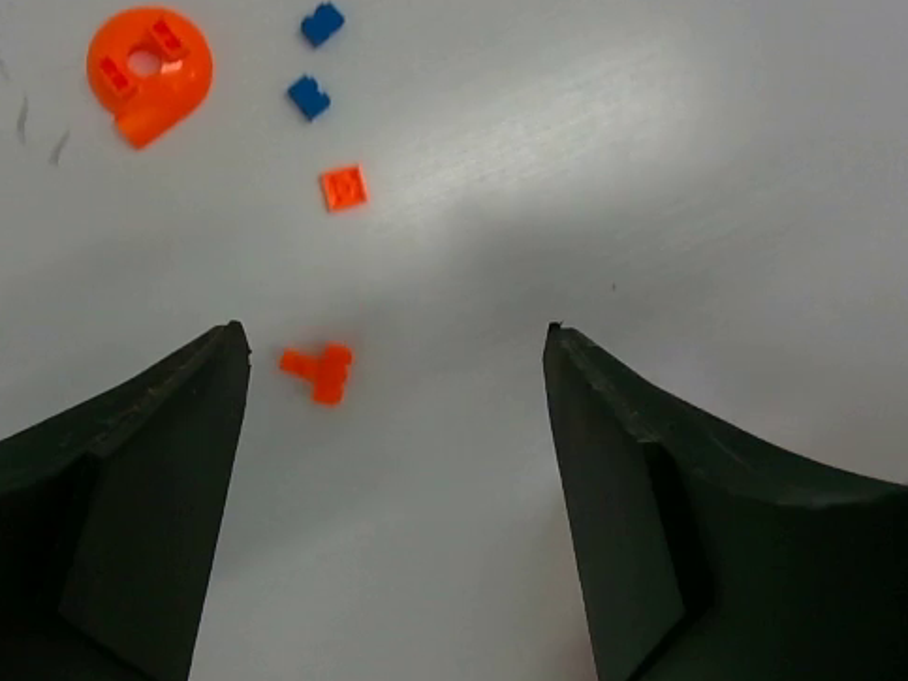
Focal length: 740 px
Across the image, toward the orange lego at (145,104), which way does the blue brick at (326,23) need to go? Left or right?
left
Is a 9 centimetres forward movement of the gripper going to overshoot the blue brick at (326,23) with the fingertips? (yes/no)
no
